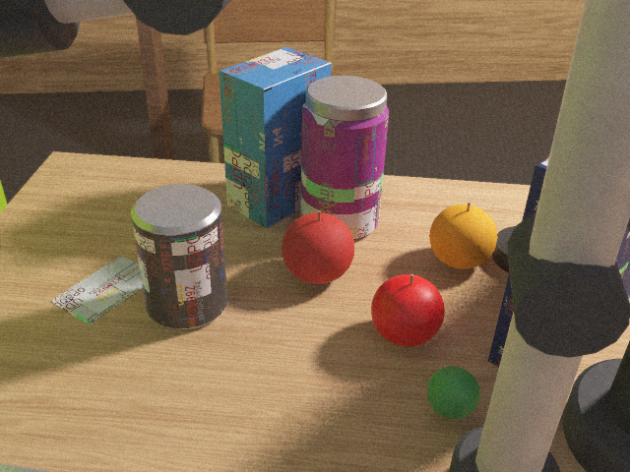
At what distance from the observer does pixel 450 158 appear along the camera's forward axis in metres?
2.74

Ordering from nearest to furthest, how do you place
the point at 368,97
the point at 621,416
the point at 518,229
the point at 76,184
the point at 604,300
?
the point at 604,300, the point at 518,229, the point at 621,416, the point at 368,97, the point at 76,184

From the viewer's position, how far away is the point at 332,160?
2.141 ft

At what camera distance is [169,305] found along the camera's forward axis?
57.9 cm

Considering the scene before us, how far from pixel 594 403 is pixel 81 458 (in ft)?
1.23

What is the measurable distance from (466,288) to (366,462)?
0.23m

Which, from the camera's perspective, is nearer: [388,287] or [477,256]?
[388,287]

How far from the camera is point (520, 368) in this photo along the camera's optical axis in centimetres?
38.0

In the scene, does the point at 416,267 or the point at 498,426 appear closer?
the point at 498,426

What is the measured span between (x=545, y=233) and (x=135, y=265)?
448 mm

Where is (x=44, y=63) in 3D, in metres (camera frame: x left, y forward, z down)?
(1.223, 3.080, -0.782)

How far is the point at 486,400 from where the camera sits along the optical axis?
0.54m

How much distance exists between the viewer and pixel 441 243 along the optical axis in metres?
0.65

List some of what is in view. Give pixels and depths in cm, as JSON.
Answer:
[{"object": "box", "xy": [266, 132], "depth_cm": 66.4}, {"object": "jar", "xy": [345, 150], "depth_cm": 64.4}]

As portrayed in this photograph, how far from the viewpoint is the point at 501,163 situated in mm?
2712

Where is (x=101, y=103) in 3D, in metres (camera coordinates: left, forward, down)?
(0.964, 3.079, -0.599)

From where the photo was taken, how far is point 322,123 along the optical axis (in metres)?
0.64

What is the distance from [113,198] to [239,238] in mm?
166
